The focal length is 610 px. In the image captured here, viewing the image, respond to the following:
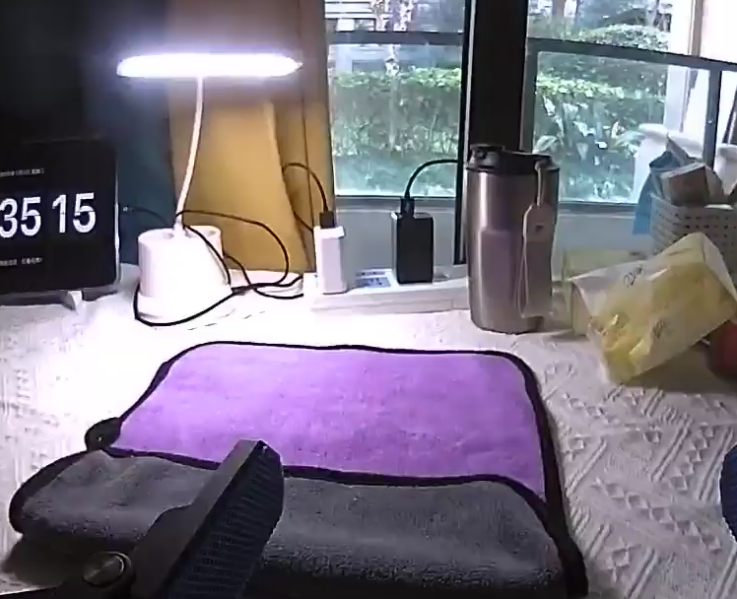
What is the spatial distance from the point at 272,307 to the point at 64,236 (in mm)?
261

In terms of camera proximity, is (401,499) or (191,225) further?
(191,225)

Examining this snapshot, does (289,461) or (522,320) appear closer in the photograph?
(289,461)

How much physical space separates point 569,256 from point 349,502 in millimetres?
376

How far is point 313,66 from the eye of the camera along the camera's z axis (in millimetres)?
591

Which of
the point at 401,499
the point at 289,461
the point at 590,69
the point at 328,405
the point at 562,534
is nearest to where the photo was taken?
the point at 562,534

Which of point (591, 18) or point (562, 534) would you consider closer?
point (562, 534)

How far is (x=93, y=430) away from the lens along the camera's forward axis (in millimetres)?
380

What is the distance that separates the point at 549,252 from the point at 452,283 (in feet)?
0.419

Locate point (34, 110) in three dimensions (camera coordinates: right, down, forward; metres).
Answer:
(-0.419, -0.217, 0.639)

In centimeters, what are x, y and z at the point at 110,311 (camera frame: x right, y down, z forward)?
(-27.5, 1.5, 60.4)

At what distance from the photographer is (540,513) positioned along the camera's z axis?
292 millimetres

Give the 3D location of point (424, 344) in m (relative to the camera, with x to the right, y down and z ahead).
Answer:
(0.049, 0.039, 0.533)

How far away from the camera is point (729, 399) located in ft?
1.299

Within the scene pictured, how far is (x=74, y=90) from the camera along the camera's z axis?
2.067 feet

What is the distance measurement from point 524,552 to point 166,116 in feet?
1.907

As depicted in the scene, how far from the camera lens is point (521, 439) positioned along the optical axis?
1.227ft

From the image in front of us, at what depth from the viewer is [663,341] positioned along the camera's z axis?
1.341ft

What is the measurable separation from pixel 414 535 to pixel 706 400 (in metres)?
0.259

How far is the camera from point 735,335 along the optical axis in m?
0.414

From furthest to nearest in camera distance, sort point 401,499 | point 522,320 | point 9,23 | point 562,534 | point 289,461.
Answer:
point 9,23
point 522,320
point 289,461
point 401,499
point 562,534

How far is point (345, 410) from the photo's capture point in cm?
42.3

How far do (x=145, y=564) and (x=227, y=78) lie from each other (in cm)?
57.1
